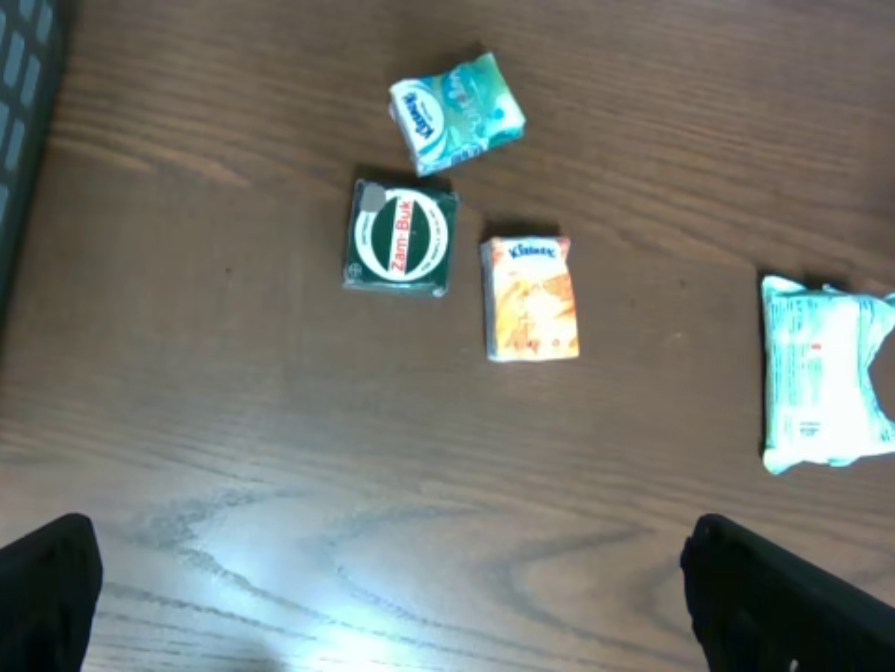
tcp to the teal wipes pack at (454, 109) along the approach axis, how far
Answer in mm. Number only. -> 309
How far in front of the end effector tip, along its axis, is the pale green wipes packet at (826, 327) (mm)? Number only. -> 278
Report the horizontal and vertical correction that brings the gripper in line with the teal wipes pack at (454, 109). Answer in mm. -> right by 39, then up by 36
Give me the side offset to the pale green wipes packet at (826, 327), measured from the fingertips. Answer in mm. -> right by 282
